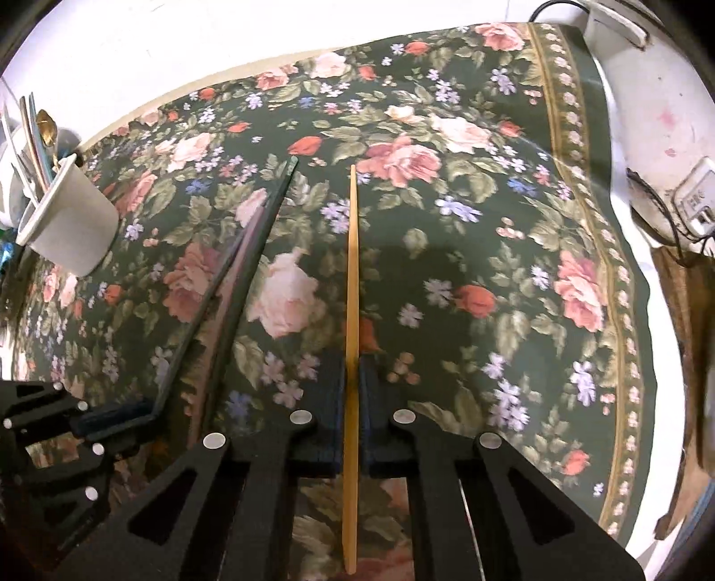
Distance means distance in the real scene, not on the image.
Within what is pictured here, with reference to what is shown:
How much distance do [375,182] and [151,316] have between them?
180mm

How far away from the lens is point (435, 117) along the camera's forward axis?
0.668ft

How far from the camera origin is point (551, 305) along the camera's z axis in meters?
0.134

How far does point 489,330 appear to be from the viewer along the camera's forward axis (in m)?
0.128

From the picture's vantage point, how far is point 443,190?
0.544ft

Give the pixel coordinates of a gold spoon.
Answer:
[47, 128]

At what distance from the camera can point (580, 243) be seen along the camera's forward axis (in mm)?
146

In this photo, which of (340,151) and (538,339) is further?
(340,151)

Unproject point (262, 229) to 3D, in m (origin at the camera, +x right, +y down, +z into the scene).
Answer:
(-0.057, -0.043, 0.170)

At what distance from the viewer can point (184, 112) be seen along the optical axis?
258 mm

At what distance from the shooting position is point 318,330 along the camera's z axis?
14.0cm

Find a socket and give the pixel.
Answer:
(697, 197)

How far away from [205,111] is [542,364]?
1.313 feet

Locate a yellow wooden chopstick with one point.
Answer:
(353, 268)

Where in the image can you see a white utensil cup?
(67, 219)

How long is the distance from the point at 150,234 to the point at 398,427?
22.8 cm

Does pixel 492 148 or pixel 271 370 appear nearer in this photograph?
pixel 271 370

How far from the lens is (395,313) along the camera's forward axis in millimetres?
134

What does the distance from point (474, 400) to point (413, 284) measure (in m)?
0.067

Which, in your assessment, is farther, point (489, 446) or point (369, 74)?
point (369, 74)

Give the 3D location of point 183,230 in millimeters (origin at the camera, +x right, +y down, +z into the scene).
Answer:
(-126, -49, 178)
